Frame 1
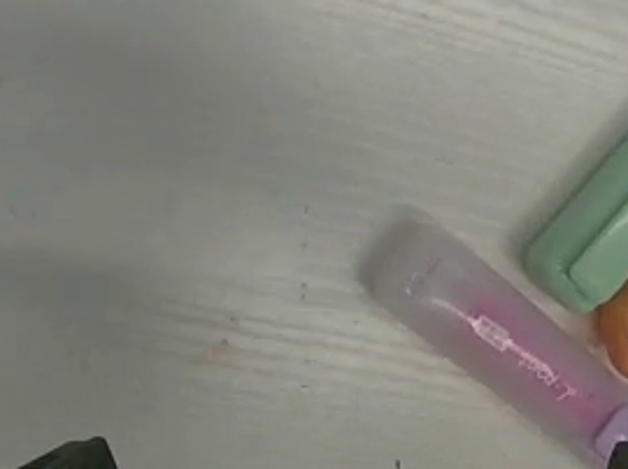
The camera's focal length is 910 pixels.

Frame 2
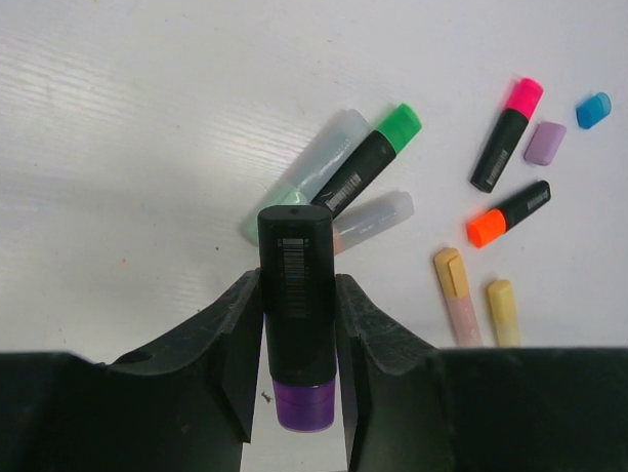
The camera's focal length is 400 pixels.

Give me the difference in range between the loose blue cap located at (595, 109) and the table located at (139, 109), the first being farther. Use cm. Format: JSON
{"answer_cm": 16.2}

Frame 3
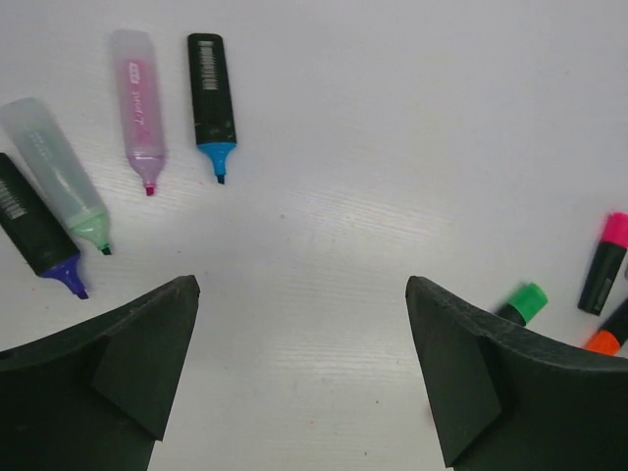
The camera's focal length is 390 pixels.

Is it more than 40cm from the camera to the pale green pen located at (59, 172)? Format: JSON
{"answer": false}

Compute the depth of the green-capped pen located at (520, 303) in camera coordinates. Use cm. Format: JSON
{"answer_cm": 34.4}

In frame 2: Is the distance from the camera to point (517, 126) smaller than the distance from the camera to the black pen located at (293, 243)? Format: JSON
{"answer": false}

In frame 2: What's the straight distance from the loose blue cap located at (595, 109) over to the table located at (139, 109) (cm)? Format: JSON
{"answer_cm": 42.0}

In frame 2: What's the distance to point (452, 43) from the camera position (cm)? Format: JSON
{"answer_cm": 32.3}

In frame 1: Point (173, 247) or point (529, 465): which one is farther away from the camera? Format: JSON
{"answer": "point (529, 465)"}

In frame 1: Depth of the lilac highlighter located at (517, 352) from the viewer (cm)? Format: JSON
{"answer_cm": 21.7}

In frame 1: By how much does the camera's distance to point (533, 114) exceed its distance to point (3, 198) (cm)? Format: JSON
{"answer_cm": 2.9}

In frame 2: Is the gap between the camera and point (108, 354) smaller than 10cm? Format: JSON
{"answer": false}

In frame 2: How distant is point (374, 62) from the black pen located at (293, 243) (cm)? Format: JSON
{"answer_cm": 21.6}

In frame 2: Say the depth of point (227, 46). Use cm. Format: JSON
{"answer_cm": 25.0}

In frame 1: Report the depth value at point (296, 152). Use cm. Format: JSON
{"answer_cm": 20.3}

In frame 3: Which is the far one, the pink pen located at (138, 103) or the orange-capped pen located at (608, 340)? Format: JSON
{"answer": "orange-capped pen"}

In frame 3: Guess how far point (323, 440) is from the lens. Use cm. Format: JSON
{"answer_cm": 30.7}

